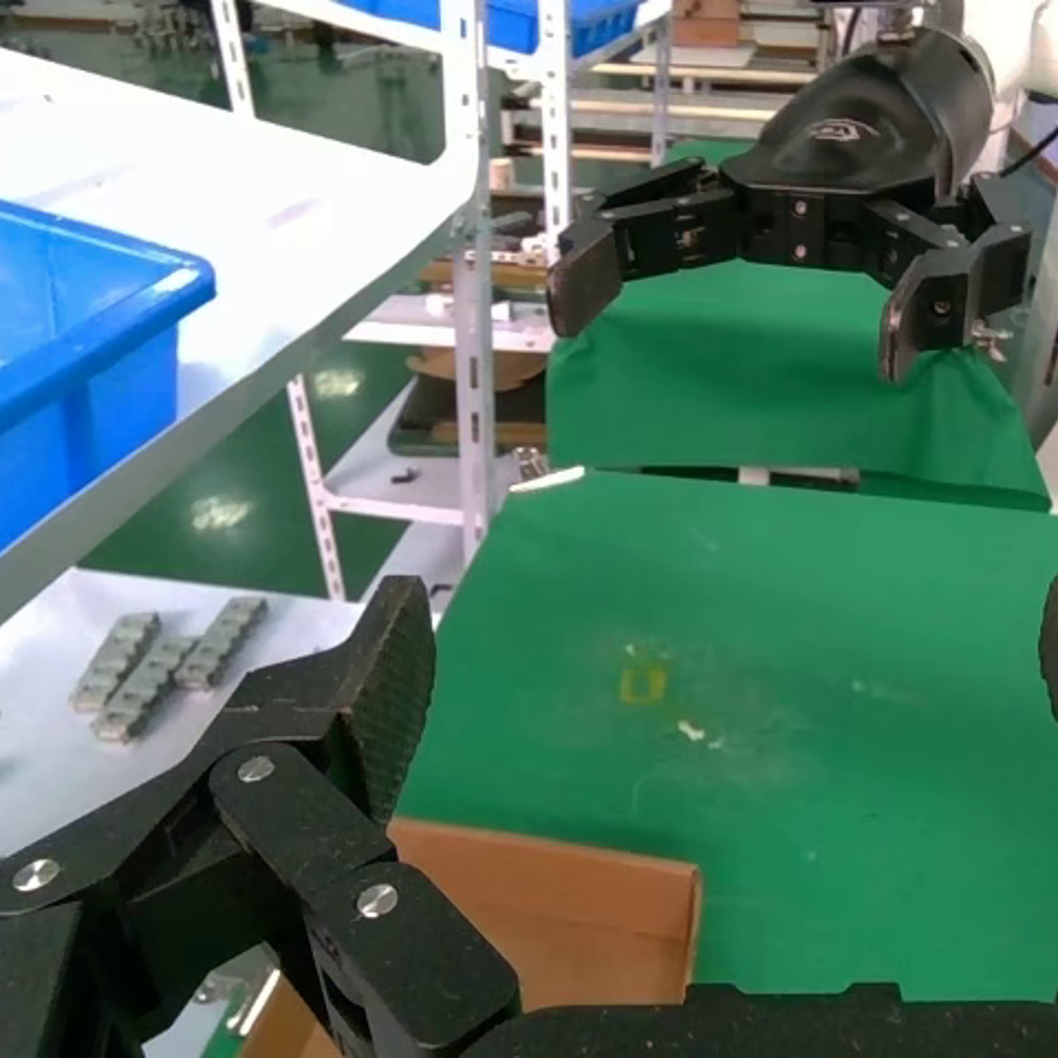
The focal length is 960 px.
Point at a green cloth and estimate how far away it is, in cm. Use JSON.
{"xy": [721, 373], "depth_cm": 134.8}
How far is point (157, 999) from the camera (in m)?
0.099
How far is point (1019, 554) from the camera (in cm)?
82.1
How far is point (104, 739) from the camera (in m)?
0.724
